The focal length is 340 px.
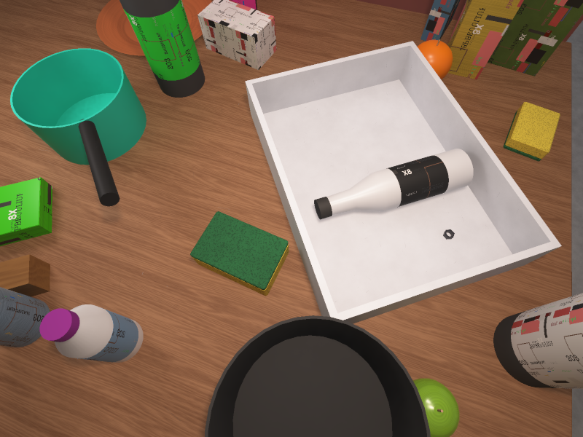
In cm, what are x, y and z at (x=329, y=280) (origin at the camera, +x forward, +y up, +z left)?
(47.2, -8.8, -5.4)

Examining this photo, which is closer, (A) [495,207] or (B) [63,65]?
(A) [495,207]

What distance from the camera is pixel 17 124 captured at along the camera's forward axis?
612 millimetres

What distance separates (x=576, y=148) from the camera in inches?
67.83

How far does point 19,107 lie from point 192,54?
28.1 cm

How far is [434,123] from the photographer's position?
0.574 metres

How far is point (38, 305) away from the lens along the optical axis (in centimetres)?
43.9

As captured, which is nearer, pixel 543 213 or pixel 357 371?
pixel 357 371

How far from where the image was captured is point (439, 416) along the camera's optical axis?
1.154 feet

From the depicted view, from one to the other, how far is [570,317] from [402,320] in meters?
0.181

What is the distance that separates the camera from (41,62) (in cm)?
54.7

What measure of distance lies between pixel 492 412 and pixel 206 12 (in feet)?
2.539

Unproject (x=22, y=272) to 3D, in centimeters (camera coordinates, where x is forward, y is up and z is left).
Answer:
(44.5, -7.1, 35.5)

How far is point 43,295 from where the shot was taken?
1.552 ft

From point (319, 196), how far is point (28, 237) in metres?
0.448

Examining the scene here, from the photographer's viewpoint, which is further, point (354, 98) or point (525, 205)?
point (354, 98)

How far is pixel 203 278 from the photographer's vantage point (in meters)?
0.480
